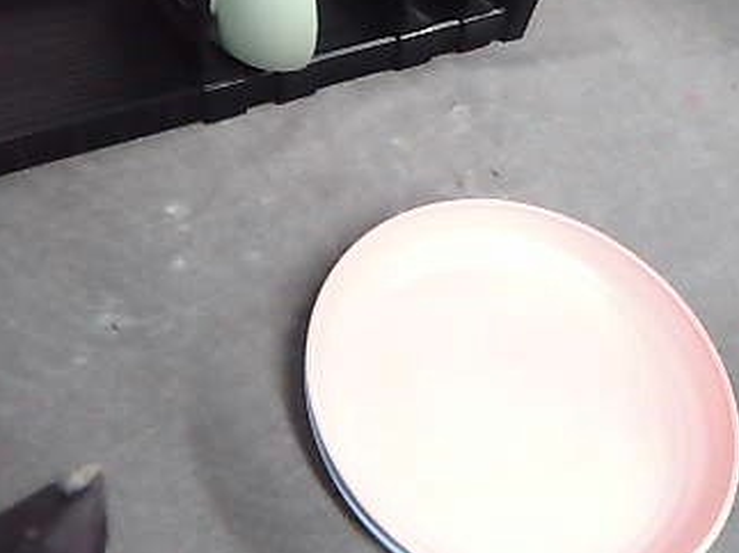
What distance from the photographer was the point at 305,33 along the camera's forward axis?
0.460 m

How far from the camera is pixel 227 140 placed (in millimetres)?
535

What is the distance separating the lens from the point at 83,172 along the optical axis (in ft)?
1.658

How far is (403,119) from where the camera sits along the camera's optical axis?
22.42 inches

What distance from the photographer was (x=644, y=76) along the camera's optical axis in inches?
24.99

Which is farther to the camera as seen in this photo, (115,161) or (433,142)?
(433,142)

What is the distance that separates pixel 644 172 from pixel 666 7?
0.155 metres

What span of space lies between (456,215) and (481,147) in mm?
72

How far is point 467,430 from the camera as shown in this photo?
468mm

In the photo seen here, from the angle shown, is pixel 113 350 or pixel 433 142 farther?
pixel 433 142

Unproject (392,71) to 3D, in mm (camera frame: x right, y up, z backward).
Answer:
(13, 117, -588)

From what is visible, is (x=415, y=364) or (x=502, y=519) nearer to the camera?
(x=502, y=519)

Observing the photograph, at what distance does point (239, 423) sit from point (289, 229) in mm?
107

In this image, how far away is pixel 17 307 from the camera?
0.460 metres

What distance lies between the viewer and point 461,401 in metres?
0.476

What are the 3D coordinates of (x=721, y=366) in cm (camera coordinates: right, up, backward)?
(17.1, -4.4, -49.4)

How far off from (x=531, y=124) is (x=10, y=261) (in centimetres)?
28.7

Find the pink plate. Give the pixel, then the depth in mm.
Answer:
(522, 401), 483 mm
